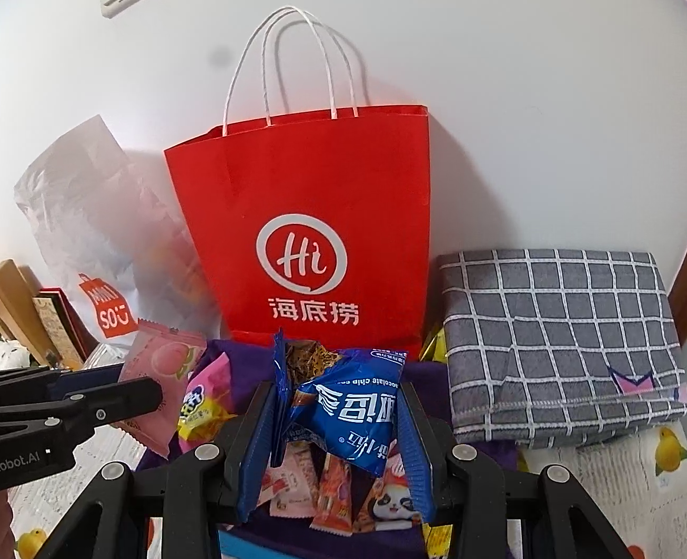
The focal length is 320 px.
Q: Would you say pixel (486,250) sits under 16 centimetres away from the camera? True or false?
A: False.
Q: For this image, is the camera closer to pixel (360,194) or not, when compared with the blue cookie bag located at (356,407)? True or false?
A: False.
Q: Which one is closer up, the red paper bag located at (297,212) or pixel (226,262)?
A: red paper bag located at (297,212)
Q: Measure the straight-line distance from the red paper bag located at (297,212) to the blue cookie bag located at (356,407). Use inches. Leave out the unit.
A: 8
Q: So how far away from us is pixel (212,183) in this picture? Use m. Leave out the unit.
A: 0.26
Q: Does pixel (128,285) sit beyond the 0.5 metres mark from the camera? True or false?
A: False.
